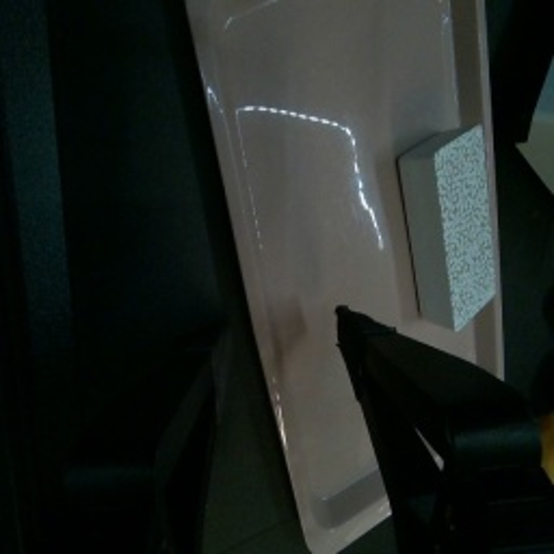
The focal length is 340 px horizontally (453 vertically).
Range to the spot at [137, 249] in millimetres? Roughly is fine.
134 millimeters.

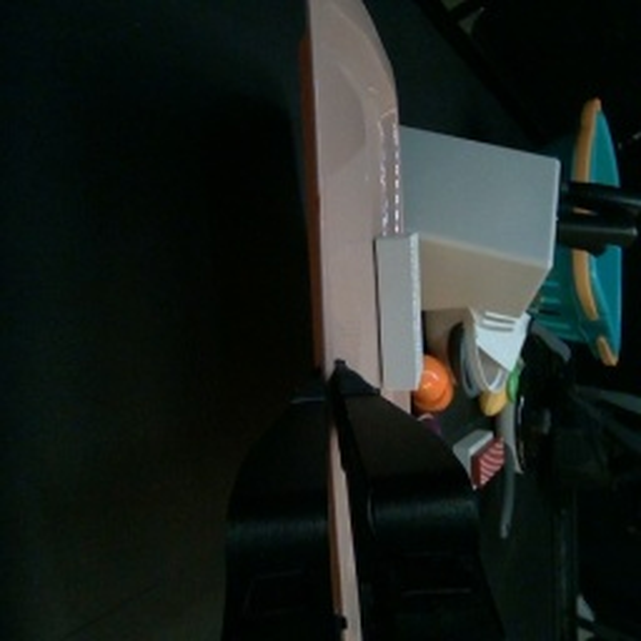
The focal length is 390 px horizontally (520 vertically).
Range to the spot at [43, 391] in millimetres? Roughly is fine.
161 millimeters.

